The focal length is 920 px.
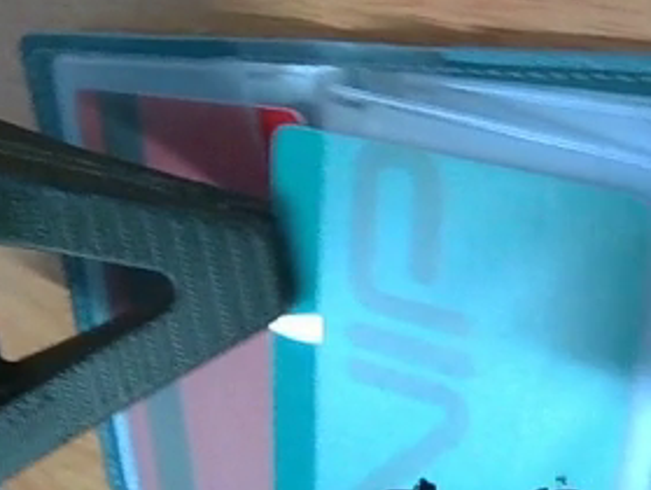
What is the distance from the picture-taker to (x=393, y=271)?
125mm

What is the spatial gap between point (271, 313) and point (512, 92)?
0.154ft

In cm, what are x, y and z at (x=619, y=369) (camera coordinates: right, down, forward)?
(3.6, 1.5, 10.9)

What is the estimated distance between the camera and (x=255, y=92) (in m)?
0.140

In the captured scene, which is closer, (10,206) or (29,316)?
(10,206)

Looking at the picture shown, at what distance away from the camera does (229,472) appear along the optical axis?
0.171m

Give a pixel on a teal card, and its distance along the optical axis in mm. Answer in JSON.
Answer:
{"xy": [472, 337], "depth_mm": 120}

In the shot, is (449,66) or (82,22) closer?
(449,66)

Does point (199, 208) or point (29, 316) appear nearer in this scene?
point (199, 208)

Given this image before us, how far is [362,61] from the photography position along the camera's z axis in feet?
0.425

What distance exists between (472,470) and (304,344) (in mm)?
32

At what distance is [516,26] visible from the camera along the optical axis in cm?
11.7

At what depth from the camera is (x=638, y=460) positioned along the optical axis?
11.1 cm

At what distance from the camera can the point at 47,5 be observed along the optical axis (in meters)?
0.189

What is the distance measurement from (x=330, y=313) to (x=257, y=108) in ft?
0.108

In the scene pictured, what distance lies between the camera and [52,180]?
0.129 metres

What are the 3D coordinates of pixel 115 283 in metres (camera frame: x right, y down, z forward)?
(-0.037, 0.007, 0.171)
